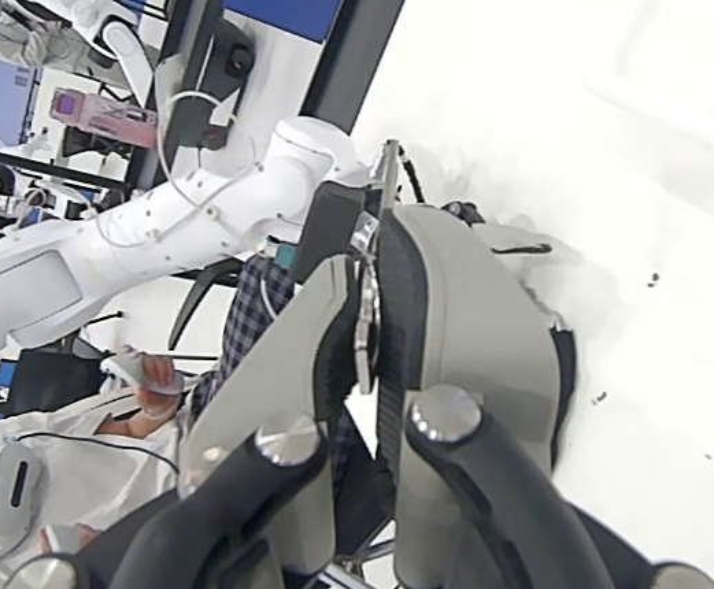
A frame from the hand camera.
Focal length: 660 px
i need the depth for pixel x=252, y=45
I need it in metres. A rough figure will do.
About 3.05 m from the camera.
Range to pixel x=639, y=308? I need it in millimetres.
Estimated at 398 mm.
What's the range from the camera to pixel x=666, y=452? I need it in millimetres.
That's 367 mm.
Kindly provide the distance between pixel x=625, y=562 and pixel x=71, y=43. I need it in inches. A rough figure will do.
Best guess: 121 in.
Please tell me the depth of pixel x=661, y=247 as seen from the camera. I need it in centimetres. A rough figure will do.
39 cm from the camera.
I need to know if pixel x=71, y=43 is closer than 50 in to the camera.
No
